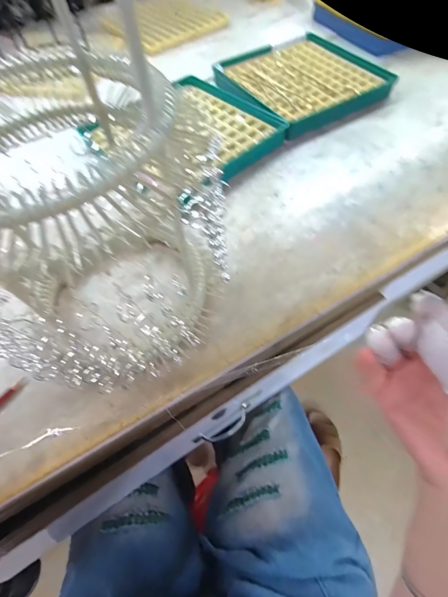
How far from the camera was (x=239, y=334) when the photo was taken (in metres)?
0.366

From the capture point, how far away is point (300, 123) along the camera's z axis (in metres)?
0.549

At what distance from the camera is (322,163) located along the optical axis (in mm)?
525

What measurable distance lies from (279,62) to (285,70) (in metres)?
0.031

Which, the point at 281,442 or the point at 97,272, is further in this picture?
the point at 281,442

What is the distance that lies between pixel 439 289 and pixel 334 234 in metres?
0.771

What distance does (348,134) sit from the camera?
572 millimetres

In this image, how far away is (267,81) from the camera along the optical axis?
637 mm

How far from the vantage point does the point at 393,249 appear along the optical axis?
418mm

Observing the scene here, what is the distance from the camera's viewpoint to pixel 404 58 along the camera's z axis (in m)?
0.698

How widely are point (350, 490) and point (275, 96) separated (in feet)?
3.132

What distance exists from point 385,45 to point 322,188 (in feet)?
1.759

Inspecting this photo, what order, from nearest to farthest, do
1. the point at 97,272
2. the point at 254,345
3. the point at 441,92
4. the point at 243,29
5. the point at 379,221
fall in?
the point at 254,345 → the point at 97,272 → the point at 379,221 → the point at 441,92 → the point at 243,29

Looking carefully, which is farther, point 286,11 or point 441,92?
point 286,11

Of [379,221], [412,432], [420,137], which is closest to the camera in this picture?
[412,432]

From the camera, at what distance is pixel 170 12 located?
85.6cm

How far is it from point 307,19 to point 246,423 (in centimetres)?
100.5

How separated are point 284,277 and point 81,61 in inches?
11.84

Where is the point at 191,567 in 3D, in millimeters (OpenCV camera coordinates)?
(-40, 332, 385)

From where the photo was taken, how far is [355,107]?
1.914 feet

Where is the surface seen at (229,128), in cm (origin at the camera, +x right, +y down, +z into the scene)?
(1.0, -30.5, 56.1)

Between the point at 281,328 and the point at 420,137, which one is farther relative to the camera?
the point at 420,137

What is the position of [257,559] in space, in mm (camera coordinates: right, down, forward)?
(41, 324, 388)
